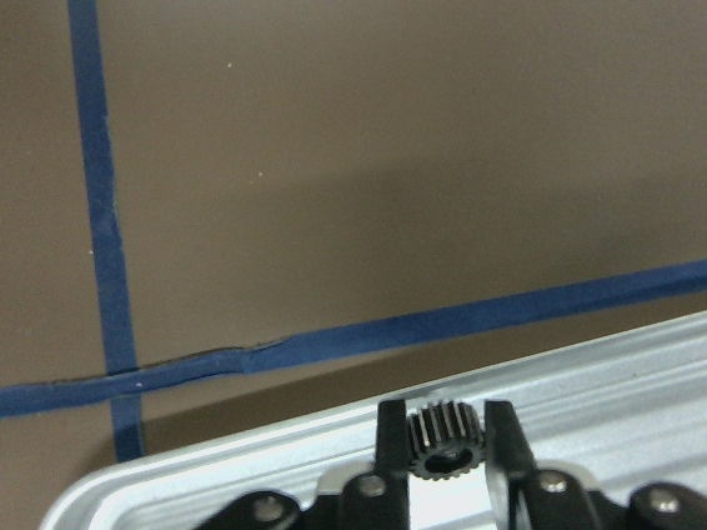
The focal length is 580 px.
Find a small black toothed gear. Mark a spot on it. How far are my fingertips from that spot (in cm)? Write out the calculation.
Where the fingertips would meet: pixel (444, 439), depth ≈ 16.0 cm
Small black toothed gear: pixel (447, 445), depth ≈ 14.7 cm
Forward = object depth - fingertip depth = 14.7 - 16.0 = -1.3 cm
Right of the fingertips ≈ 0.0 cm
Down from the fingertips ≈ -0.3 cm
Straight-line distance = √(forward² + right² + down²) = √((-1.3)² + 0.0² + (-0.3)²) = 1.3 cm
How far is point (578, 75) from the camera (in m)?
0.20
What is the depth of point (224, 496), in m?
0.18
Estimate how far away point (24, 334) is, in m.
0.19
